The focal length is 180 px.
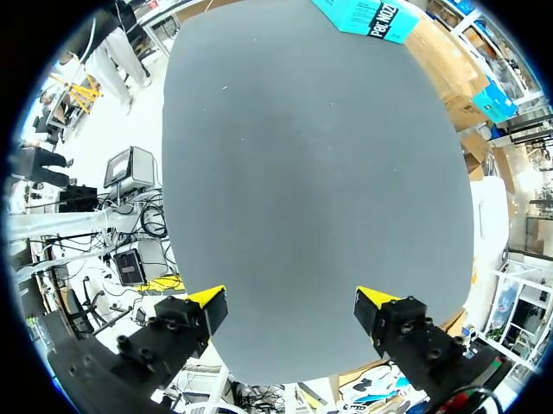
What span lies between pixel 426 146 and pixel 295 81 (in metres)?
0.302

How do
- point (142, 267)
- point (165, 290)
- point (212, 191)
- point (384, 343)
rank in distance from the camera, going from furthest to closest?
point (165, 290) → point (142, 267) → point (212, 191) → point (384, 343)

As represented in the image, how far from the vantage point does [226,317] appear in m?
0.282

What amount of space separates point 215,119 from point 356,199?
282 millimetres

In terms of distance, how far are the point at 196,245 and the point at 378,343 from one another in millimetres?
290

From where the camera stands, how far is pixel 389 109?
0.277 metres

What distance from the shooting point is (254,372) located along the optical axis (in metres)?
0.289

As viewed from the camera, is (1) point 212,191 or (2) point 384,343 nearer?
(2) point 384,343

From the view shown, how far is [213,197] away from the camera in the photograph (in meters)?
0.274

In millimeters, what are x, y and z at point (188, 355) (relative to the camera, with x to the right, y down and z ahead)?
(-41, 56, 50)

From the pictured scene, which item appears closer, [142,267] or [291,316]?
[291,316]

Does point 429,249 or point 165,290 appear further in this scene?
point 165,290

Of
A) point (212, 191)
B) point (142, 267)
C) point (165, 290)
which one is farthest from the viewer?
point (165, 290)

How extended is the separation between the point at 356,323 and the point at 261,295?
190mm

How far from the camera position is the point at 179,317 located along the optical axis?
57 mm

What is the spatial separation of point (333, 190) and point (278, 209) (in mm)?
92

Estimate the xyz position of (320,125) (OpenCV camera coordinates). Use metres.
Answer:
(0.056, -0.160, 0.275)

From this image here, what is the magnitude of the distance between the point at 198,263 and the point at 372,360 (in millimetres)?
440

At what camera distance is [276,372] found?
29.0cm

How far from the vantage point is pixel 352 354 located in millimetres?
294

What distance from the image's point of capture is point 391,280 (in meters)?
0.288

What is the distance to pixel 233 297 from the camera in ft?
0.922

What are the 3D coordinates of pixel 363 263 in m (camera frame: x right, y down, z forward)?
(0.128, 0.074, 0.285)
